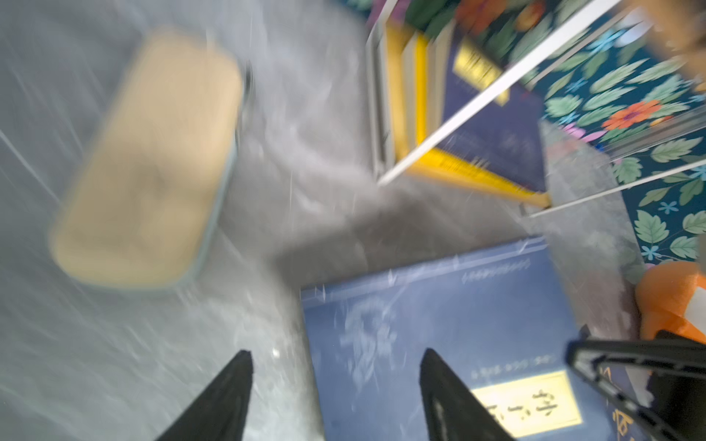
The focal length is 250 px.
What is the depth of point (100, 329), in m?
0.159
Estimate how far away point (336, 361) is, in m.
0.171
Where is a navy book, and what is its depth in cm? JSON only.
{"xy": [481, 307], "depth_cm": 17.5}
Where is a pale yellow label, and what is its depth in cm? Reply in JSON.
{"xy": [533, 406], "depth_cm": 16.6}
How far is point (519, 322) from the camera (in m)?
0.174
